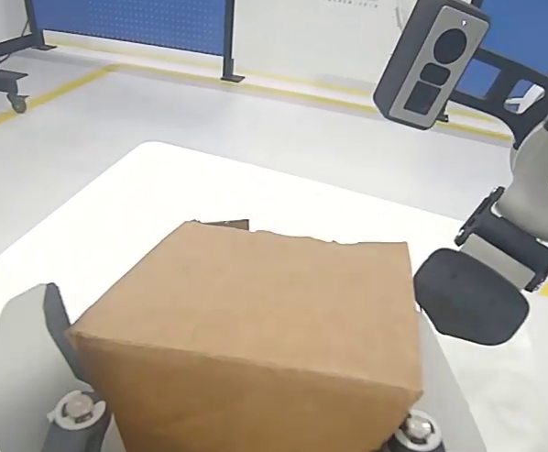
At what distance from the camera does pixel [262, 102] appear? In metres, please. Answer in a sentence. Pixel [262, 102] has a depth from the camera of 2.99 metres.
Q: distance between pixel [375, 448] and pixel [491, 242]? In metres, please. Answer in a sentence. The segment joining pixel [375, 448] and pixel [491, 242] has a length of 0.18 metres.
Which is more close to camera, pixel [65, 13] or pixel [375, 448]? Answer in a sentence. Between pixel [65, 13] and pixel [375, 448], the lens is nearest to pixel [375, 448].
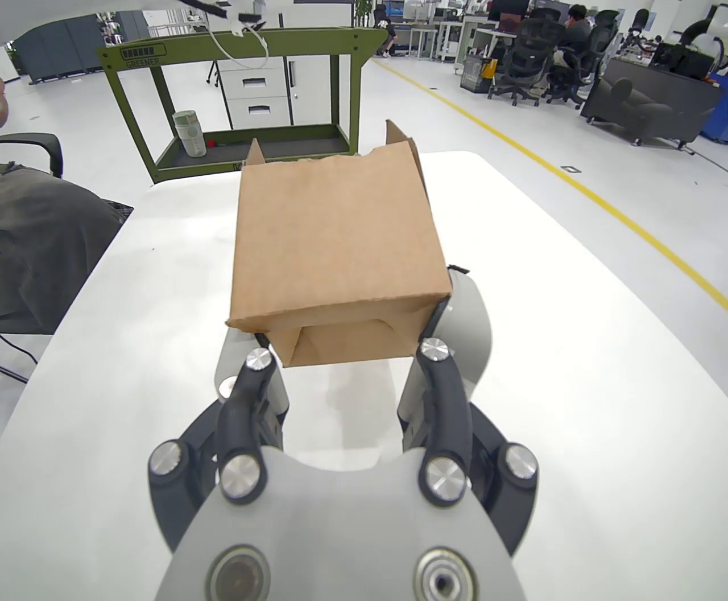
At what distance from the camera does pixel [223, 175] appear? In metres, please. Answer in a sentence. Pixel [223, 175] has a depth from the camera of 0.48 metres.
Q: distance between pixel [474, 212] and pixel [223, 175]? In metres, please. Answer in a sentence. The segment joining pixel [474, 212] and pixel [223, 175] has a length of 0.42 metres.
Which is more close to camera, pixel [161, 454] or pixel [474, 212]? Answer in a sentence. Between pixel [161, 454] and pixel [474, 212], the lens is nearest to pixel [161, 454].
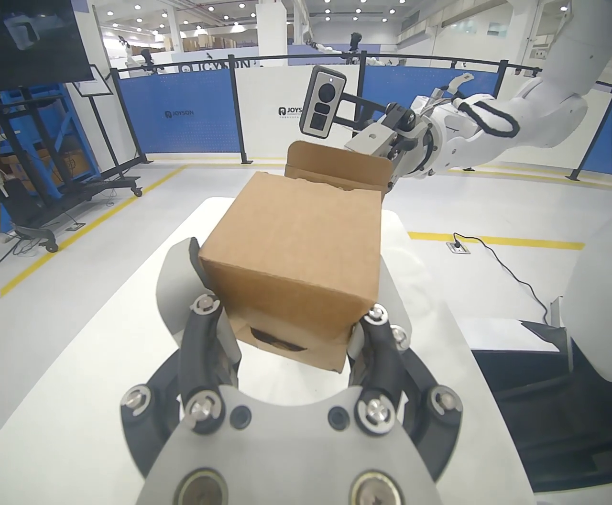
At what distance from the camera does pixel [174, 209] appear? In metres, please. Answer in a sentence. Pixel [174, 209] has a depth from the camera of 2.06 metres.
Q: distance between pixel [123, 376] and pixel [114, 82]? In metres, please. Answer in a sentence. The segment joining pixel [123, 376] and pixel [114, 82] has a length of 3.92 metres.
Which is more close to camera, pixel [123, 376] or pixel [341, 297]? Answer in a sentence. Between pixel [123, 376] and pixel [341, 297], the lens is nearest to pixel [341, 297].
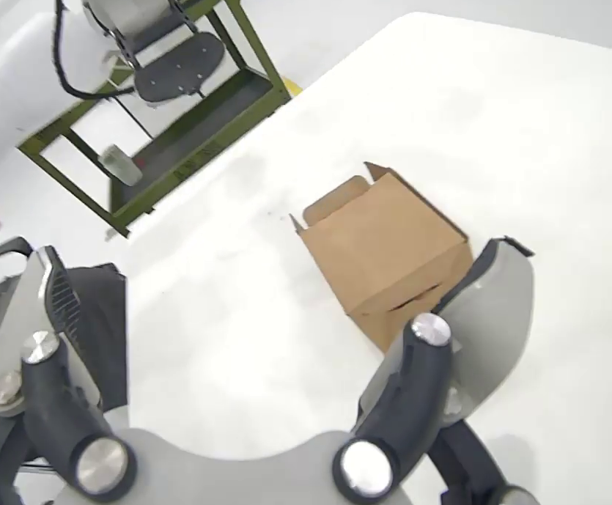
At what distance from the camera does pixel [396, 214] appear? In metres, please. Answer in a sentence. Pixel [396, 214] has a depth from the camera of 0.25 metres.
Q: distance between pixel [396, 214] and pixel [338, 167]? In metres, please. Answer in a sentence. The segment joining pixel [396, 214] and pixel [338, 167] has a length of 0.19 metres.
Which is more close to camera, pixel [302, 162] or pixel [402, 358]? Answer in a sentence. Between pixel [302, 162] and pixel [402, 358], the lens is nearest to pixel [402, 358].
